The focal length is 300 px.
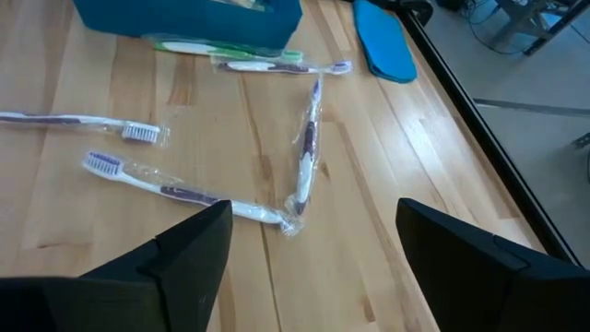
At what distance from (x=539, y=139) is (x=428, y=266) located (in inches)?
109.22

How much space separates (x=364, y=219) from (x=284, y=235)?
0.299 feet

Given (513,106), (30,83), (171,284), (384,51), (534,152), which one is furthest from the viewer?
(513,106)

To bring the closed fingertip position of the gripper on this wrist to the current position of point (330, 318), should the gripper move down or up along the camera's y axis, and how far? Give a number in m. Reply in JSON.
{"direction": "down", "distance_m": 0.110}

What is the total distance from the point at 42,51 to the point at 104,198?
0.591ft

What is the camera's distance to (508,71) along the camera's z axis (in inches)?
104.26

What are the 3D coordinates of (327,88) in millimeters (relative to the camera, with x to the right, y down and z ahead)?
(47, -101, 409)

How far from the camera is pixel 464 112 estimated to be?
0.48m

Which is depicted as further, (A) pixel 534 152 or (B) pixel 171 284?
(A) pixel 534 152

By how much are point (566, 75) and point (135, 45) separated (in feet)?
13.16

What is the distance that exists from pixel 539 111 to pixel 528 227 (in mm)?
2725

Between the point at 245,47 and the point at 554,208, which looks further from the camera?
the point at 554,208

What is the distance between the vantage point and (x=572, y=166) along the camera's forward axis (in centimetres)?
215.0

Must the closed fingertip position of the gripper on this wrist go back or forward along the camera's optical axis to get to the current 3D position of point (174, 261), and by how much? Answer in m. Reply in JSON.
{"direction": "back", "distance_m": 0.045}

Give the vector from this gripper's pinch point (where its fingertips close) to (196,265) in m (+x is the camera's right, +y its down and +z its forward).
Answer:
(-0.035, 0.007, -0.034)

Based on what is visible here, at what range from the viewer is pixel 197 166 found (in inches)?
11.23

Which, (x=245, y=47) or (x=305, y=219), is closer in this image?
(x=305, y=219)

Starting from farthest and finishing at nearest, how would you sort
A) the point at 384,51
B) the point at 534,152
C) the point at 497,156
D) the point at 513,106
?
1. the point at 513,106
2. the point at 534,152
3. the point at 384,51
4. the point at 497,156

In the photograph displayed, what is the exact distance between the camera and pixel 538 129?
2279mm

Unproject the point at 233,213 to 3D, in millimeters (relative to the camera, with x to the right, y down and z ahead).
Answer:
(-53, 44, 266)

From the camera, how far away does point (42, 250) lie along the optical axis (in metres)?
0.21

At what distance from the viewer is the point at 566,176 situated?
2.05m

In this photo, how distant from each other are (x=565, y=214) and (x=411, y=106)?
2.07 meters

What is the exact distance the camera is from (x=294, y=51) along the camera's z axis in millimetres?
431

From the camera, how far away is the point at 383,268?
290 mm

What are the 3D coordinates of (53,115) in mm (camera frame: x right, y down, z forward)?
(-209, -42, 260)

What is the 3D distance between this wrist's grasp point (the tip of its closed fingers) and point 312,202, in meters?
0.20
